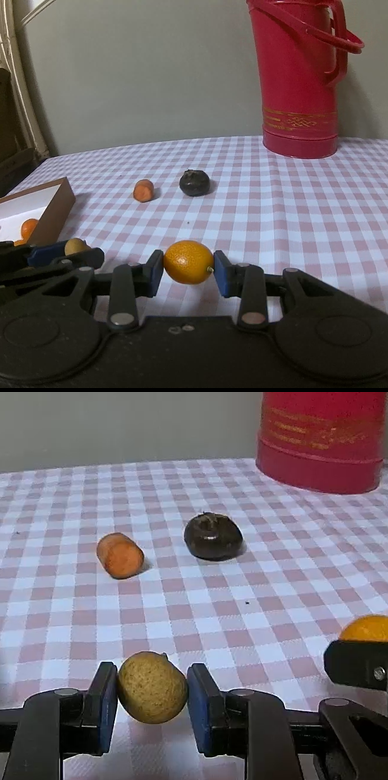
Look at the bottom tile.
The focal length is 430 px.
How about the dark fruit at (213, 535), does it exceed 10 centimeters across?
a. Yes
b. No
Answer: b. No
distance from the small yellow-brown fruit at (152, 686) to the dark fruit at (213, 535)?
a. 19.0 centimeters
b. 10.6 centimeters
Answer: a. 19.0 centimeters
